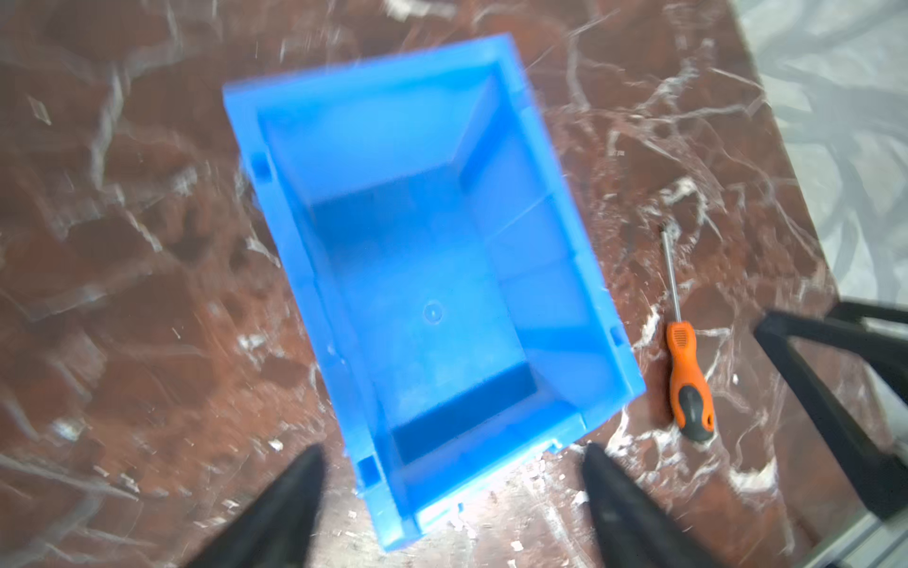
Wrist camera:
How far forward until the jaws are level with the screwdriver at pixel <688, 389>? 15.4 centimeters
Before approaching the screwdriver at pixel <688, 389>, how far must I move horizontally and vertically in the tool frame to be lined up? 21.8 centimeters to the right and 12.4 centimeters down
